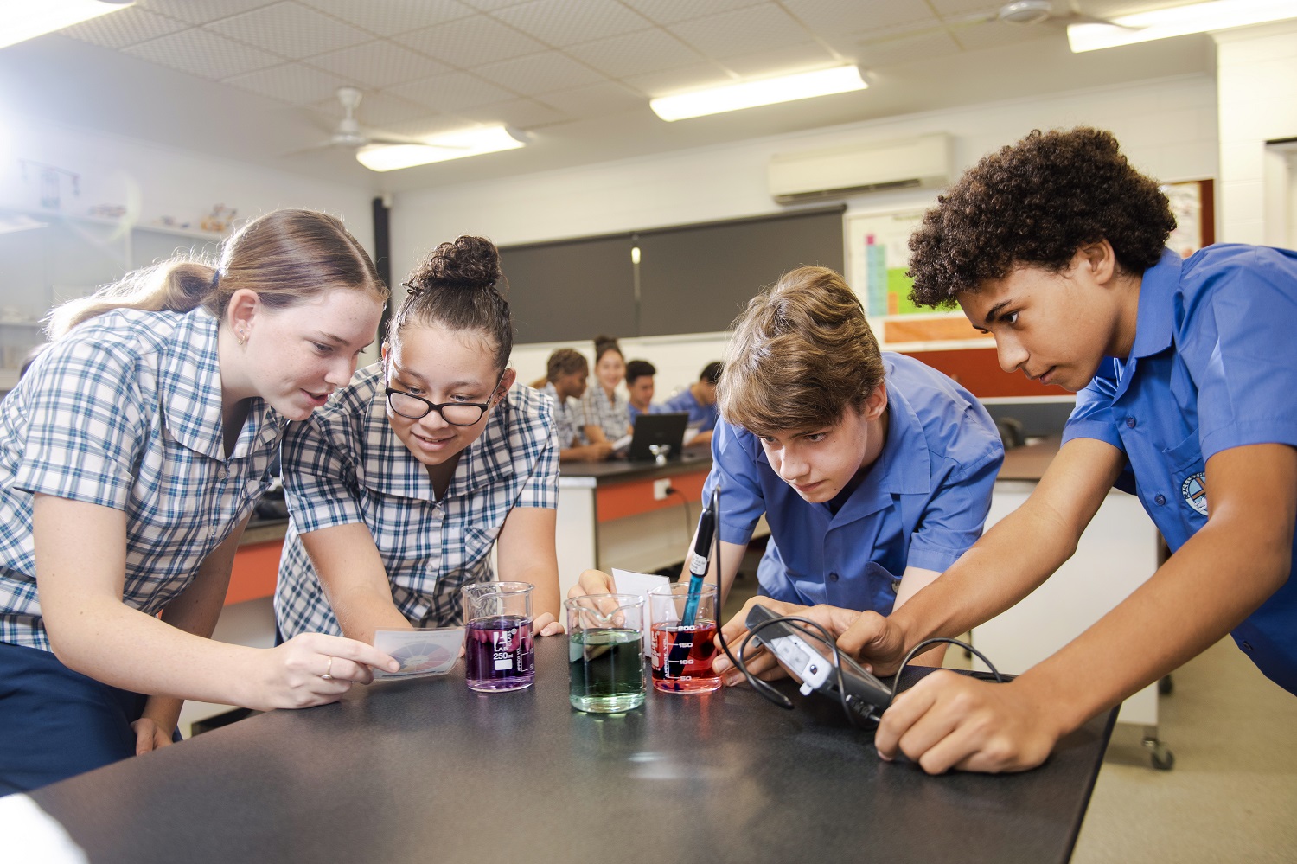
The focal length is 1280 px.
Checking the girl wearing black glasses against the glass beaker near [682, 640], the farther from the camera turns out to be the girl wearing black glasses.
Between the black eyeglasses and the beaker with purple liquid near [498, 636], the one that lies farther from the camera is the black eyeglasses.
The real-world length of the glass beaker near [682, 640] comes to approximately 10 cm.
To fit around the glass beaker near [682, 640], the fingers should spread 6 cm.
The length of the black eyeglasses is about 11 cm.
